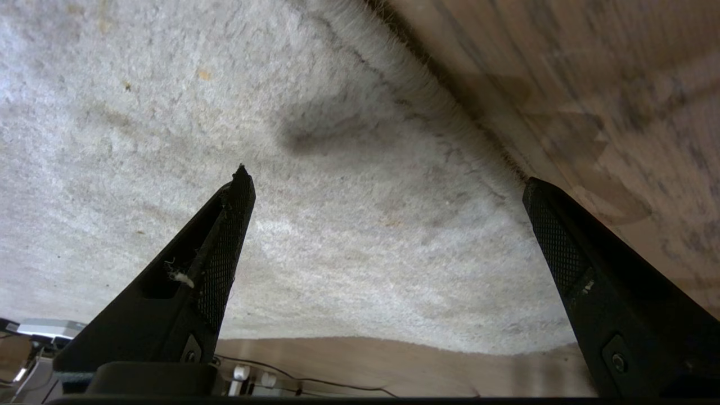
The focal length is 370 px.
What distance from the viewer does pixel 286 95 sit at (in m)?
0.144
